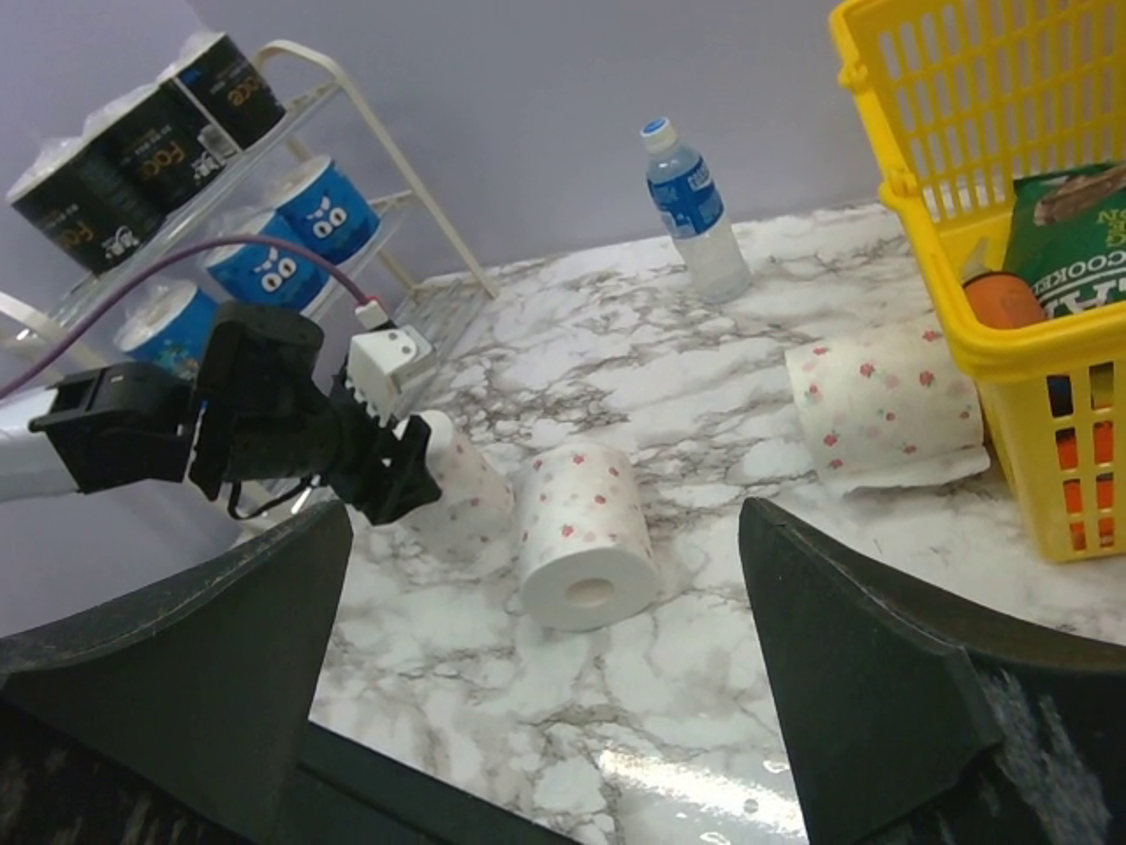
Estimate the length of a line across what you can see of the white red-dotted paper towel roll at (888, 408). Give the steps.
Real size ≈ 11.5 cm
Edges: (869, 331), (908, 485)
Size in the image = √((908 − 869)² + (485 − 331)²) = 159 px
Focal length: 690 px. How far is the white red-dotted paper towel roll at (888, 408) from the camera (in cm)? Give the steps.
Distance = focal length × real size / size in the image = 690 × 11.5 / 159 = 49.9 cm
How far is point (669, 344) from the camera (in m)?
0.777
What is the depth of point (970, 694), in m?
0.063
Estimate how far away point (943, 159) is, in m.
0.633
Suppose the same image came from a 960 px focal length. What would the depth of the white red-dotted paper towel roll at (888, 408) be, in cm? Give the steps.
Distance = focal length × real size / size in the image = 960 × 11.5 / 159 = 69.4 cm
